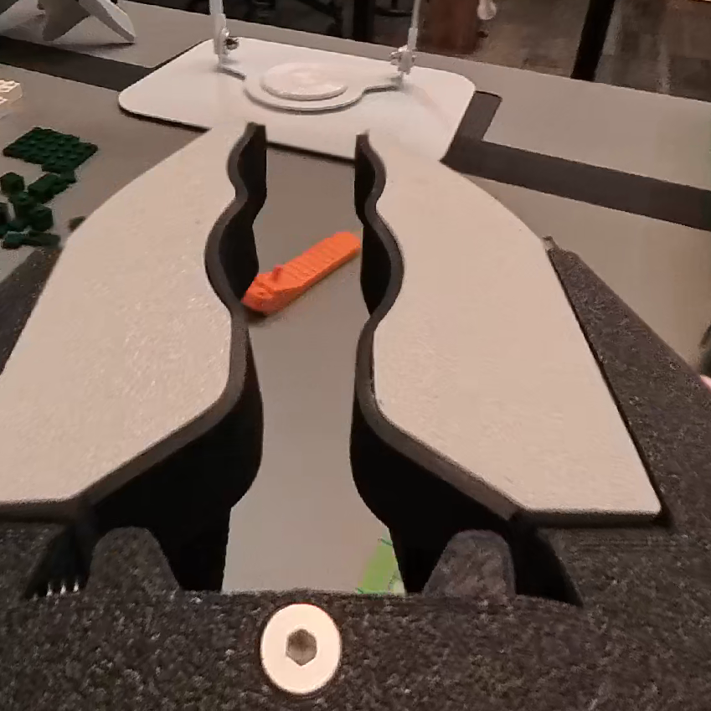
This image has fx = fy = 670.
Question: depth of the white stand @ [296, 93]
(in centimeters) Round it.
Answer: 43 cm.

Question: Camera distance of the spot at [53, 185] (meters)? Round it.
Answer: Looks like 0.34 m.

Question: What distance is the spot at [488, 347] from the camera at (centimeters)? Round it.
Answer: It's roughly 8 cm from the lens.

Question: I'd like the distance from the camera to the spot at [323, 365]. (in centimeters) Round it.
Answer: It's about 27 cm away.

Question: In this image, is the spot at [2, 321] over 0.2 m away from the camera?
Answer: nope

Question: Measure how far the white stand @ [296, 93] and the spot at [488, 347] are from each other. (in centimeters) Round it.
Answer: roughly 39 cm

